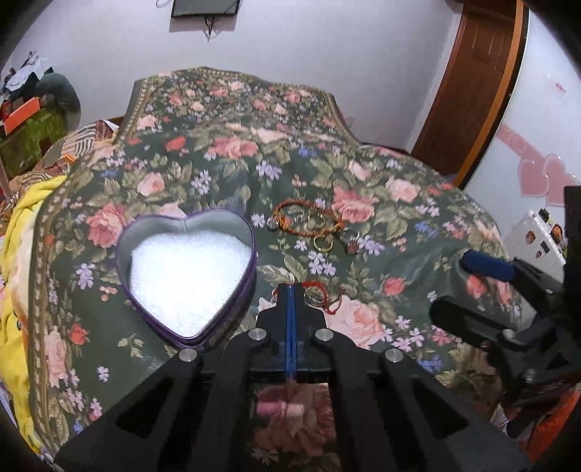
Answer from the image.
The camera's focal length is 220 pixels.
Input: What distance is point (275, 252) from the camera at? Roughly is fine.
Output: 19 cm
Input: Camera distance of point (463, 240)? Roughly is fine.
Output: 18 cm
Input: Which one is closer up, point (366, 312) or point (378, 65)?
Output: point (366, 312)
Input: Depth estimate for point (292, 83), please. Roughly is fine.
Output: 132 cm
